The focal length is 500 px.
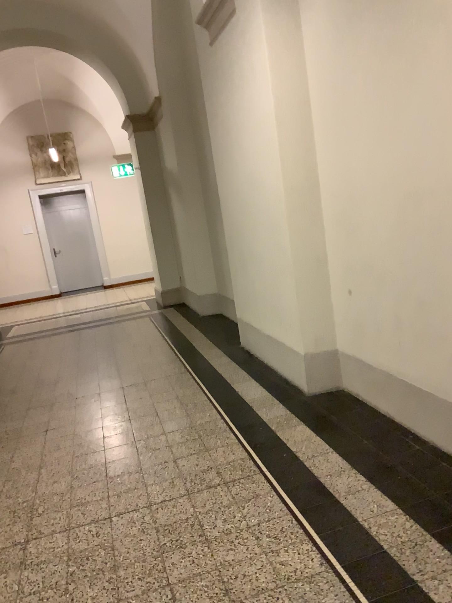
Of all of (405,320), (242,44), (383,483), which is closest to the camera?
(383,483)

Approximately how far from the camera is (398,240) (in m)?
2.69

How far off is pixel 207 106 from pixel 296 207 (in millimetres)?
1998

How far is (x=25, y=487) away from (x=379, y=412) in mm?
2166

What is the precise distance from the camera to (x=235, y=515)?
2.32m

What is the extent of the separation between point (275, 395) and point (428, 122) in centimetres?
214

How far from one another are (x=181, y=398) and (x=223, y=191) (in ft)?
6.72

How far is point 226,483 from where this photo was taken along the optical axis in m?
2.61

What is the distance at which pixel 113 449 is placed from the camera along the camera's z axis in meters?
3.19

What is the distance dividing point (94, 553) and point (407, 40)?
2.71 m

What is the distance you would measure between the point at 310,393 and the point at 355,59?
2172mm

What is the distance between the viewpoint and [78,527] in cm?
242

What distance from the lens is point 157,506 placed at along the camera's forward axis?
2.50 meters

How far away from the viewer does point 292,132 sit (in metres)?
3.34

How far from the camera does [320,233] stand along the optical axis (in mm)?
3547

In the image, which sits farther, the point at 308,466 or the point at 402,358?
the point at 402,358

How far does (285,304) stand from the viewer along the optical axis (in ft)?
12.2

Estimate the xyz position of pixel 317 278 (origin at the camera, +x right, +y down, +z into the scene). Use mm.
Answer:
(657, -120, 3545)

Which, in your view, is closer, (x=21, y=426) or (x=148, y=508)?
(x=148, y=508)

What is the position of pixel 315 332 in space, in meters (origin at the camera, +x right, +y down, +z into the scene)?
(0.65, 0.27, 3.60)

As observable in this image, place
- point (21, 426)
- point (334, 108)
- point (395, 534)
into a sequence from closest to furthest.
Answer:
point (395, 534), point (334, 108), point (21, 426)

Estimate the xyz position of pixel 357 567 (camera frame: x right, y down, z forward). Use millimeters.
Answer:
(502, 1029, 1893)

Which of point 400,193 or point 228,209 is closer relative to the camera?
point 400,193
